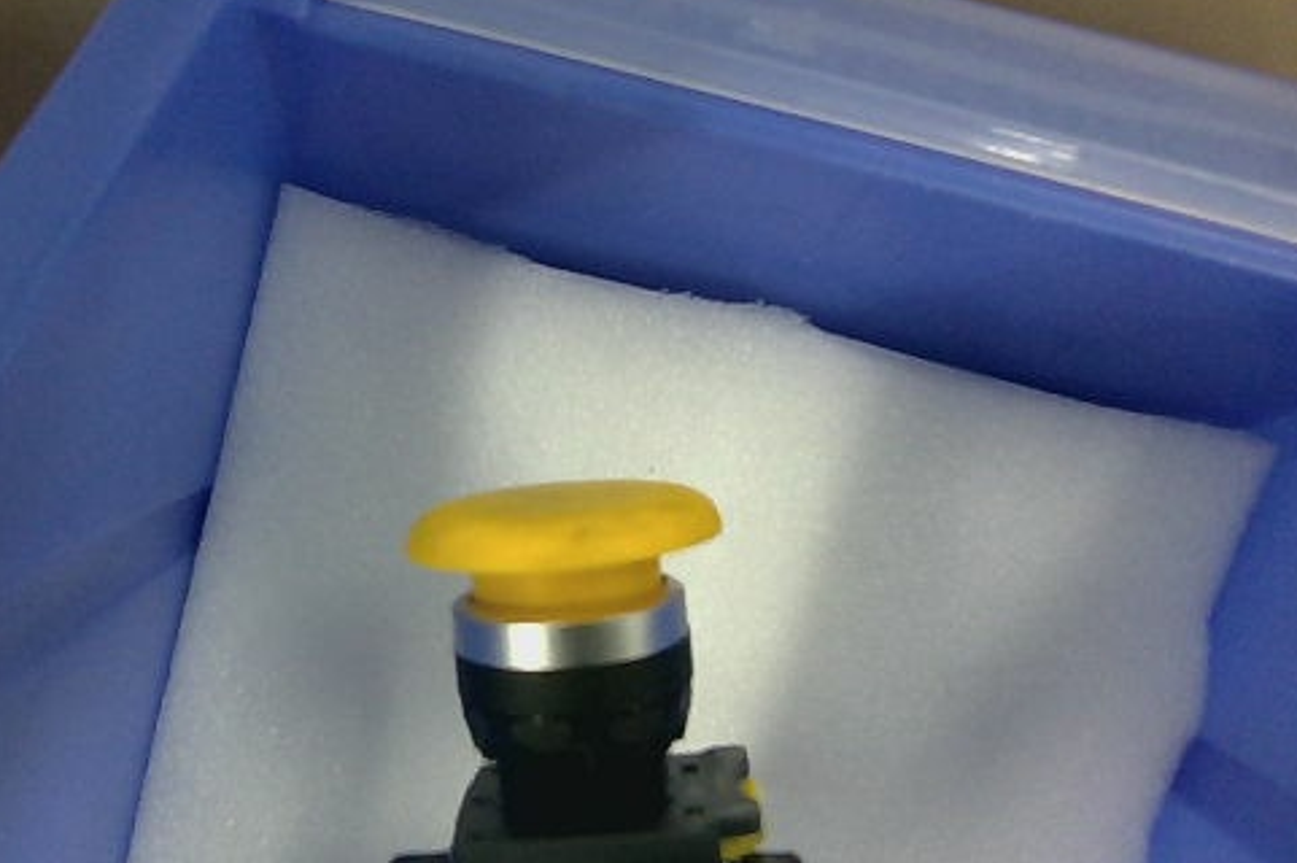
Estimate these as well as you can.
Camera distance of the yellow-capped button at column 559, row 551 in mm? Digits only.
149
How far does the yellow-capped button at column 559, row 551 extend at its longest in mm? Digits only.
34
